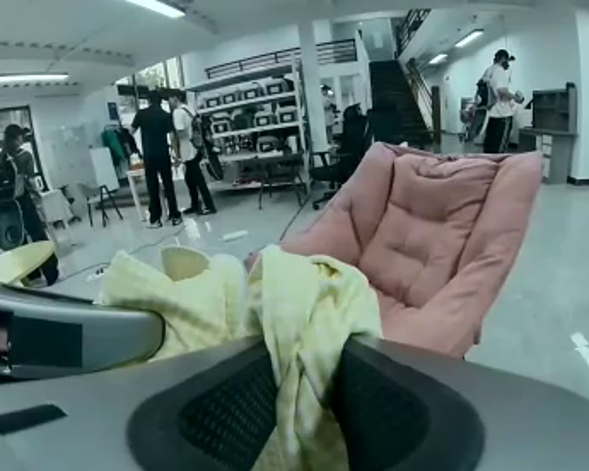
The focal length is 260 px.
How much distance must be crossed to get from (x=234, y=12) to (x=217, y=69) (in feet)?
4.832

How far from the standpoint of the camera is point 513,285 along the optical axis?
4.023 ft

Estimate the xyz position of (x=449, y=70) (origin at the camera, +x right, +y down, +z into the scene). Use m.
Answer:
(3.271, -3.438, 4.245)

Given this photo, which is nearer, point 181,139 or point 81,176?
point 181,139

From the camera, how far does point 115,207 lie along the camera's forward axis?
3774 mm

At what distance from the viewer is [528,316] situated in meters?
1.009

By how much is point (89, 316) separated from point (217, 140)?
421.6cm

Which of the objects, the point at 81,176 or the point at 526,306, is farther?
the point at 81,176

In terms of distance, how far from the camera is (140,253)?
8.083 ft

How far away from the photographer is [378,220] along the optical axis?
2.973ft

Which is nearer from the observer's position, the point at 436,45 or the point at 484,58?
the point at 484,58

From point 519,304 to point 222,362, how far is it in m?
1.621

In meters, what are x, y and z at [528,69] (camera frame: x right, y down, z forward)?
(3.521, -2.438, 2.528)

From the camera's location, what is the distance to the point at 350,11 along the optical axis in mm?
2885

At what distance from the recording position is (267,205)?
329.3 centimetres

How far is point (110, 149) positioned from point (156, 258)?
4751 millimetres

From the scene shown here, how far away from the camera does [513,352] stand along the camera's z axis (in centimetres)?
87.7

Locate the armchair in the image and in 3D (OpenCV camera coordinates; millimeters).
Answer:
[437,239], at (434, 20, 720)

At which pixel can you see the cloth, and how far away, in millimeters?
(296, 415), 97 millimeters
